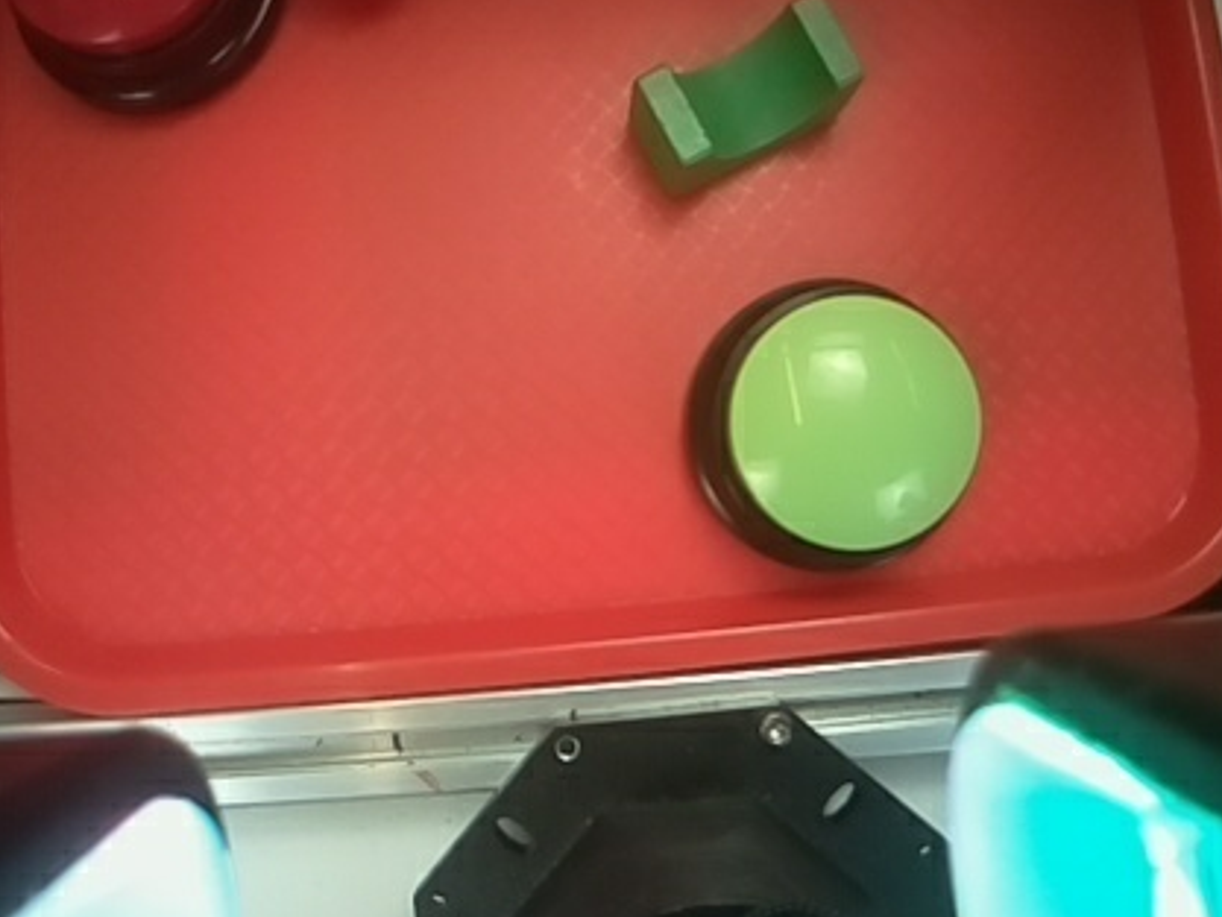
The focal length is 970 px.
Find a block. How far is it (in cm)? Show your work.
Location: (739, 92)
Opposite edges: (727, 60), (773, 151)
Size in the image = √((773 − 727)² + (151 − 60)²) = 102 px
Physical size ≈ 3.2 cm
Depth = focal length × physical size ÷ size in the image = 970 × 3.2 ÷ 102 = 30.4 cm
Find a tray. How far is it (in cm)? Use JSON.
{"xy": [446, 578], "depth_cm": 29.3}
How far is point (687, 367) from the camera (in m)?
0.300
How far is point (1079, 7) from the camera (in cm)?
31.4
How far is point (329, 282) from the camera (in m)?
0.300
